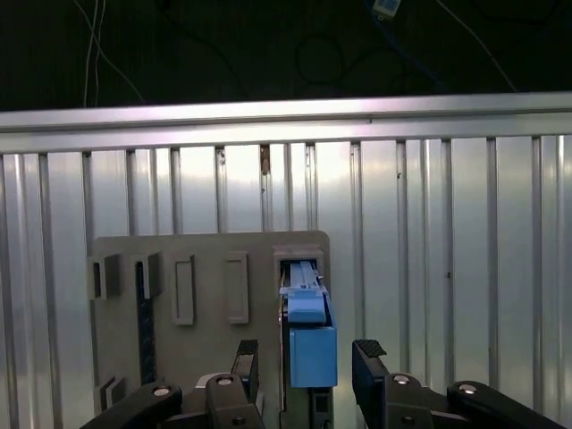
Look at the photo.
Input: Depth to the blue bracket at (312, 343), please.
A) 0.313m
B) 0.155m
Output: B)
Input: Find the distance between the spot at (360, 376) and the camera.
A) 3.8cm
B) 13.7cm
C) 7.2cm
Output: B)
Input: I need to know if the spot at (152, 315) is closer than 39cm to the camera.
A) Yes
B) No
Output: A)
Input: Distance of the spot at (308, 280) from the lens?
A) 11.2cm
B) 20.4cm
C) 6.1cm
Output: B)
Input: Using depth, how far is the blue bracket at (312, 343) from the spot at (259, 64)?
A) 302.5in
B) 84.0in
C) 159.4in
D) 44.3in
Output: D)
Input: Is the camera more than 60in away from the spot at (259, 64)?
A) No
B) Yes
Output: A)
